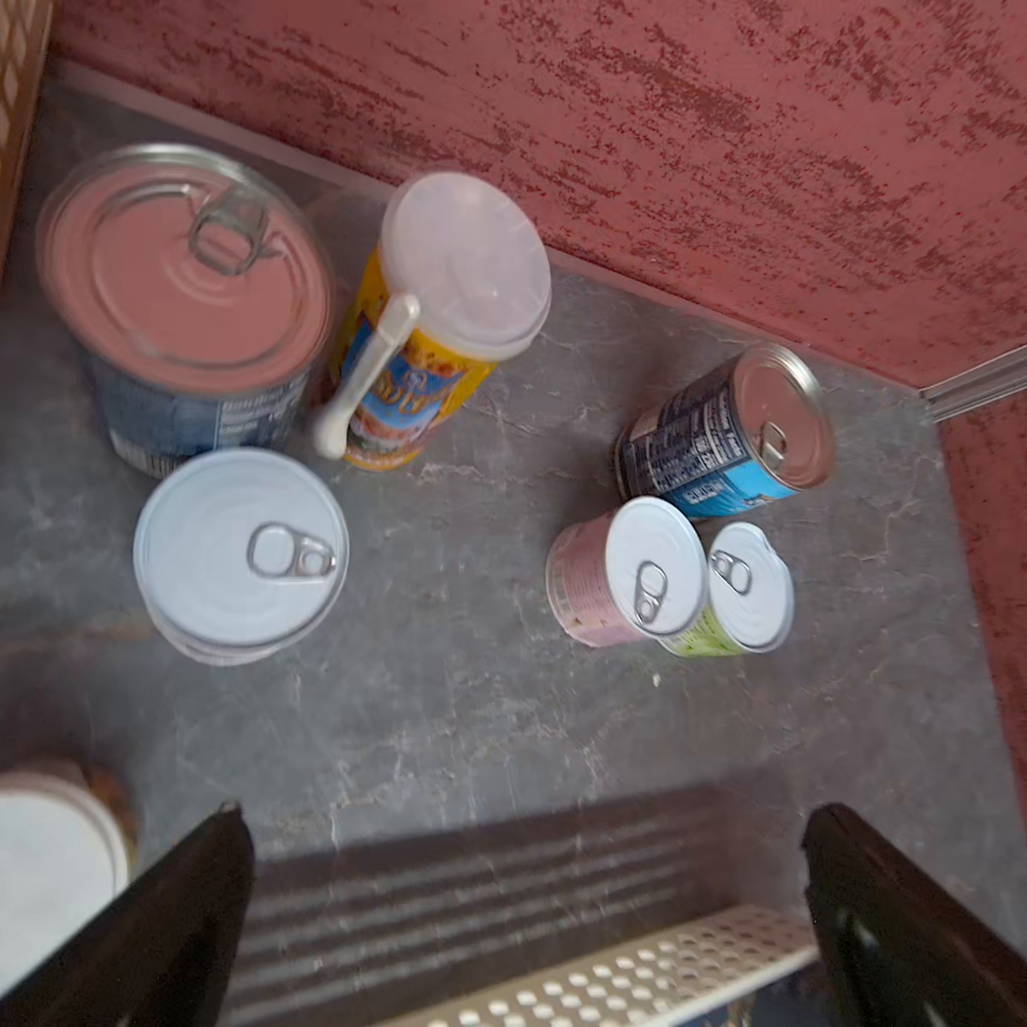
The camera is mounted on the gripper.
In the depth comparison of the tall yellow can at (x=451, y=308) and the blue-labelled can at (x=731, y=447), the closer one is the tall yellow can.
The estimated width of the blue-labelled can at (x=731, y=447) is 0.078 m.
The vector from the tall yellow can at (x=451, y=308) to the blue-labelled can at (x=731, y=447) has a length of 0.188 m.
